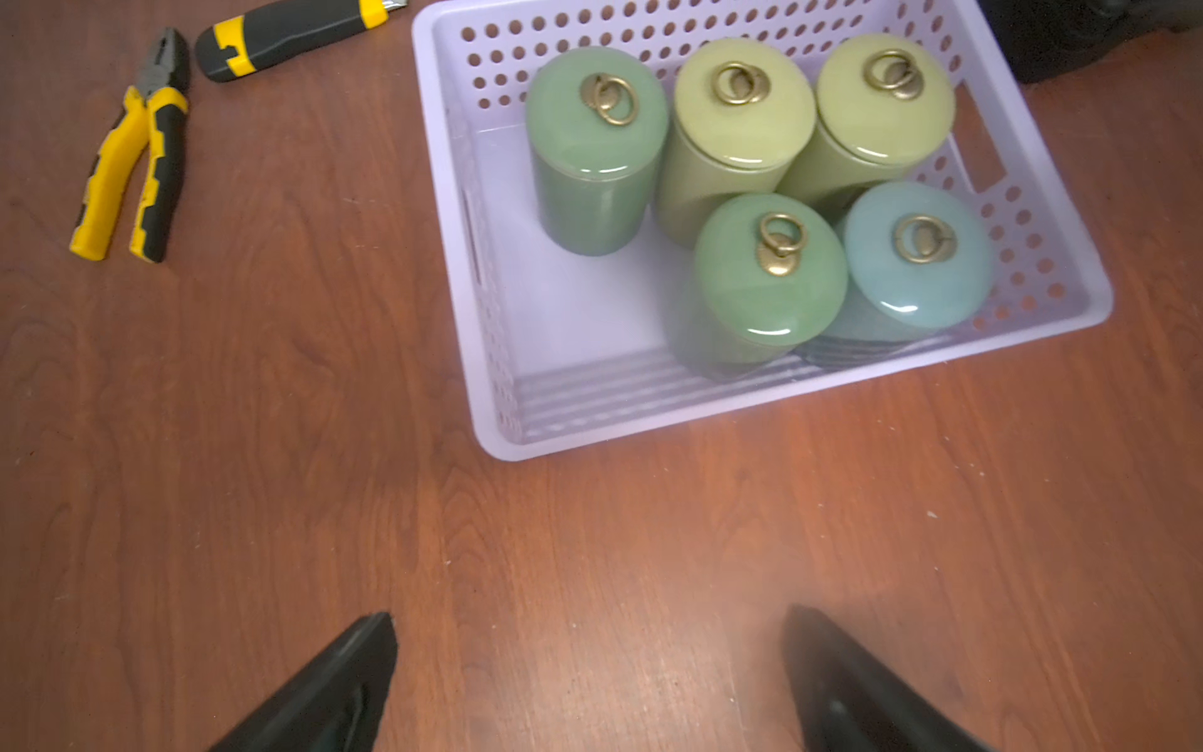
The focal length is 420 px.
(1) What camera-frame translation would place the green canister at 595,100 exactly where the tea canister at 741,131 is (left/right, up/down, forward/back)? Report lengths in cm.
Solution: Right 7.9 centimetres / down 1.1 centimetres / forward 0.7 centimetres
(2) Quick one: the green canister at 595,100 wider than 12 centimetres? True or false?
Solution: False
